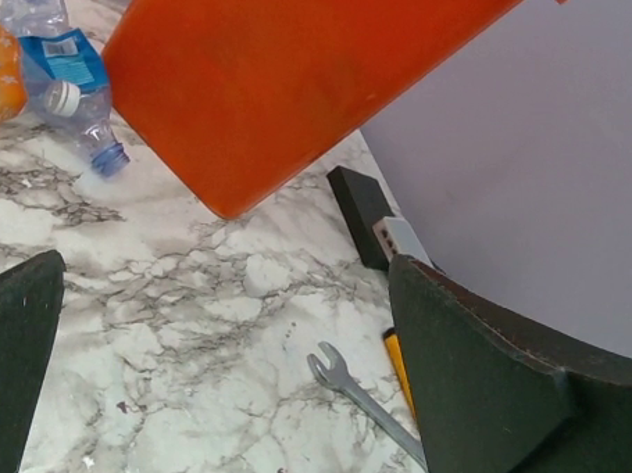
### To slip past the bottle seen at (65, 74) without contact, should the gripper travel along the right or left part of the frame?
Right.

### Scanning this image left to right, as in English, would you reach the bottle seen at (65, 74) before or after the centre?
Before.

